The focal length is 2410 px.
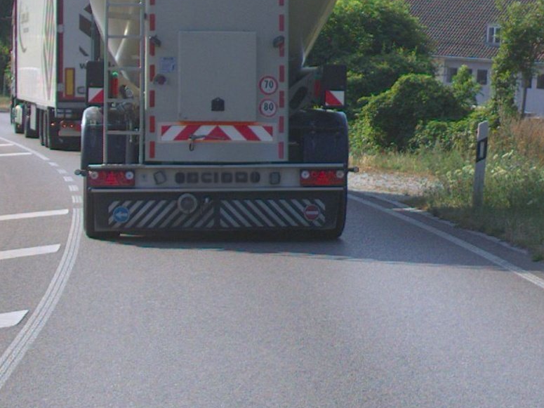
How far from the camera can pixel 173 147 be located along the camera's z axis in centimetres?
2237

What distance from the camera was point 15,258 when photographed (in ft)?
67.3

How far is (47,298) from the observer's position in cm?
1701

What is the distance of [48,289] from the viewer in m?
17.6

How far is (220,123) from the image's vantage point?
22246 millimetres

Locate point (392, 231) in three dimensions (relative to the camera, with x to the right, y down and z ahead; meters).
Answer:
(1.23, 0.28, 24.64)

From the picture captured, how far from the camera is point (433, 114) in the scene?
48.6 metres

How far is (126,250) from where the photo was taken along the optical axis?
70.9ft

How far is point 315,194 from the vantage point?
22370 mm

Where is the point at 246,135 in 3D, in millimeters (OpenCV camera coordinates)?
(-233, -637, 22388)

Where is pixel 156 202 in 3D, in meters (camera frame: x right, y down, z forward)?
(-1.07, -0.01, 22.40)

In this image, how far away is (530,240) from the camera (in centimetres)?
2295
